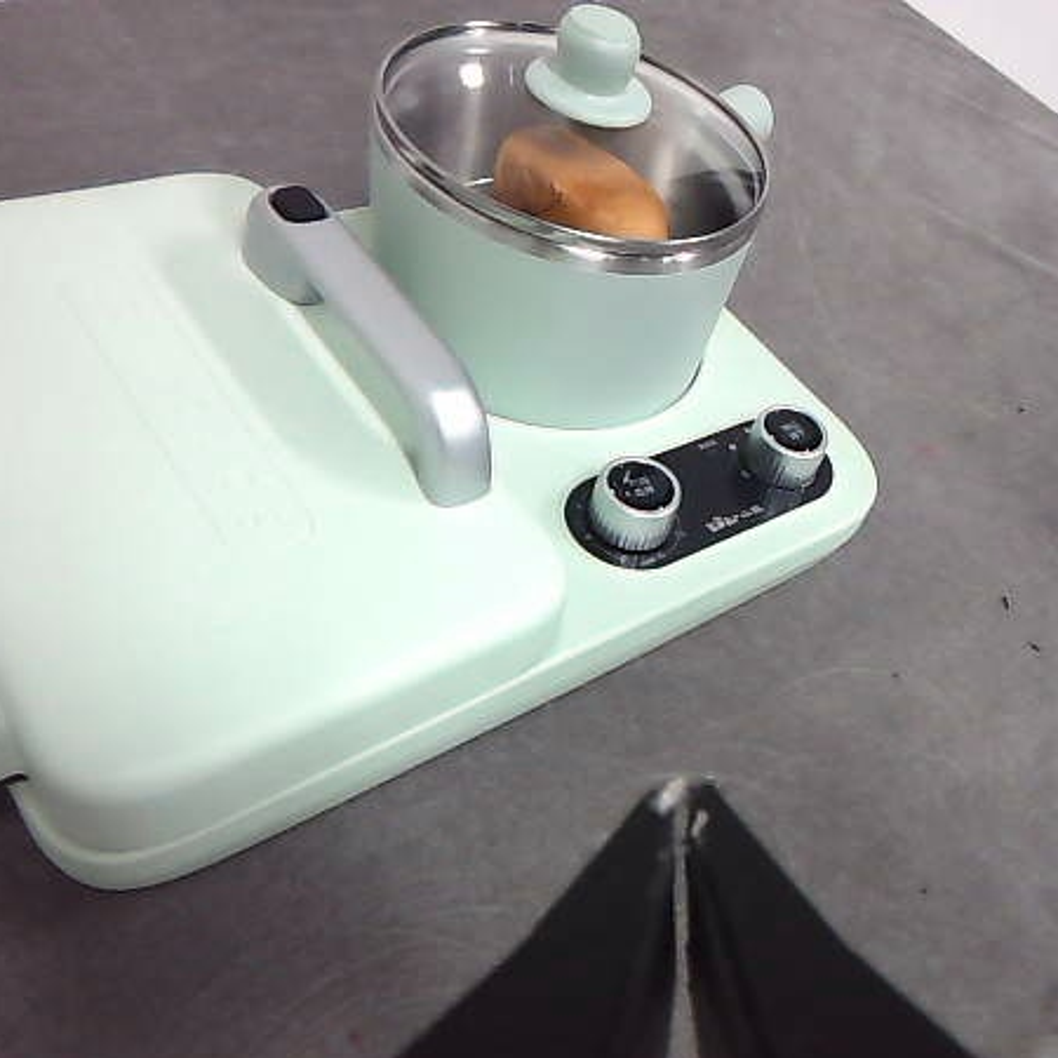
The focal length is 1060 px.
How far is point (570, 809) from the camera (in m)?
0.396
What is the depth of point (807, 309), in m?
0.652
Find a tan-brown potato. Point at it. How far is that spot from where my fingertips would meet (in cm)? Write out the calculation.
Where the fingertips would meet: pixel (689, 822), depth: about 12.3 cm
Tan-brown potato: pixel (581, 186), depth: about 41.7 cm
Ahead = object depth - fingertip depth = 41.7 - 12.3 = 29.4 cm
Right of the fingertips: about -3.9 cm
Down from the fingertips: about -17.7 cm
Distance = sqrt(ahead^2 + right^2 + down^2) = sqrt(29.4^2 + (-3.9)^2 + (-17.7)^2) = 34.5 cm
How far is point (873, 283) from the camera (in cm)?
69.3
